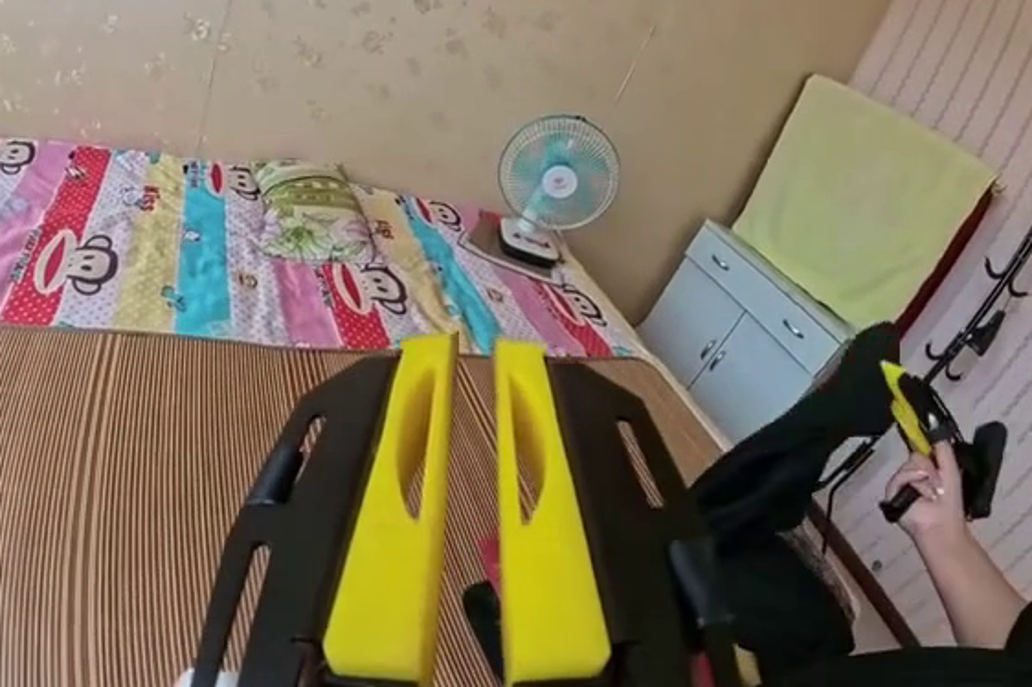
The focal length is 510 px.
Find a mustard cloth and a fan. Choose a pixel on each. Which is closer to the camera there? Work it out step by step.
Mustard cloth: pixel (856, 202), depth ≈ 157.9 cm
Fan: pixel (562, 171), depth ≈ 129.1 cm
Compare the depths: 129.1 < 157.9
Closer: fan
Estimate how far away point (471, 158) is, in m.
1.467
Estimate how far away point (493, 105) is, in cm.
138.1
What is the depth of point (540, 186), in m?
1.328
